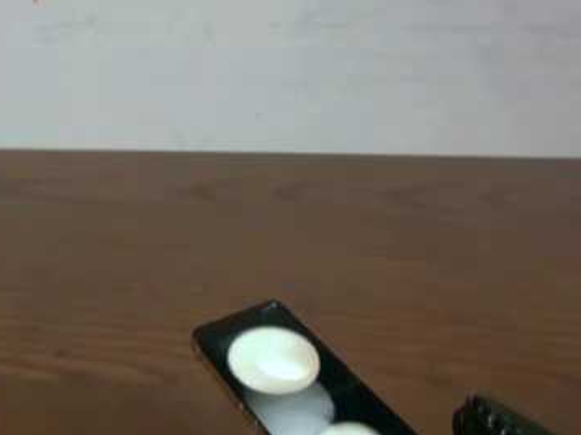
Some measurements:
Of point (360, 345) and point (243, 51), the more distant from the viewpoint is point (243, 51).
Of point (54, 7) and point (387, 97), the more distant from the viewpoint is point (387, 97).
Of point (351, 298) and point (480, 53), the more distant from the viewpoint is point (480, 53).
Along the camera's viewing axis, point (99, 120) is 57.8 cm out.
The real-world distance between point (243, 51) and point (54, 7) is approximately 19.5 cm.
